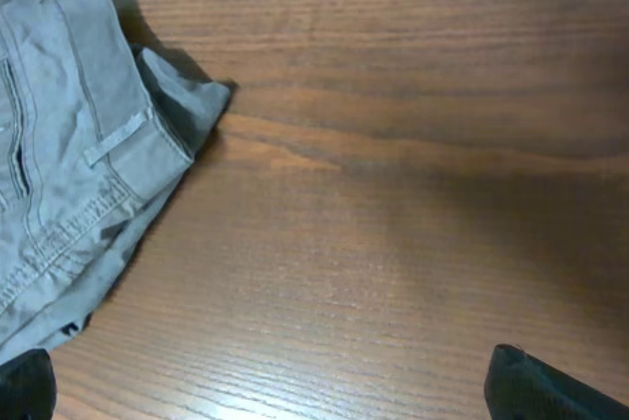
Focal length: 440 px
Q1. to get to the grey cloth at (21, 128), which way does the gripper go and how far on each axis
A1. 17.1 cm left / 0.4 cm up / 22.9 cm forward

